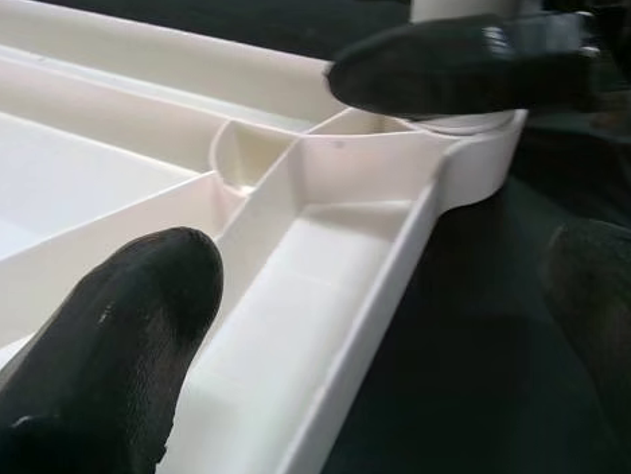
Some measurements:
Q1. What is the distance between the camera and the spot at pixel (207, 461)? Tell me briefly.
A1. 13.6 cm, roughly.

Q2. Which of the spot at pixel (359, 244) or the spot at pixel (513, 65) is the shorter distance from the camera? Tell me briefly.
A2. The spot at pixel (513, 65), it seems.

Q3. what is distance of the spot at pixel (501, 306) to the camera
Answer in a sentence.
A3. That's 17.5 cm.

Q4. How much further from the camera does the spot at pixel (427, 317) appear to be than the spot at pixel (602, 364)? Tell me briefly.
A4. About 9.1 cm further away.

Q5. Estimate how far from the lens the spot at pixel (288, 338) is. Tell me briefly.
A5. Looks like 15.8 cm.

